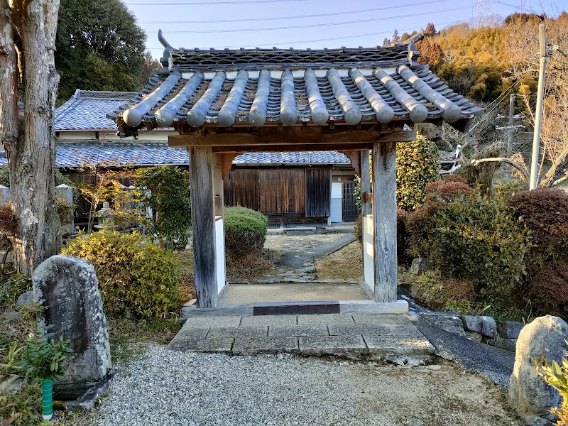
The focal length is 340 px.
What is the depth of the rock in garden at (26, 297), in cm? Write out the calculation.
Edge pixels: (16, 301), (33, 301)
Physical size ≈ 24.9 cm
Size in pixels = 33 - 16 = 17 px
Depth = focal length · physical size / size in pixels = 340 · 24.9 / 17 = 498.0 cm
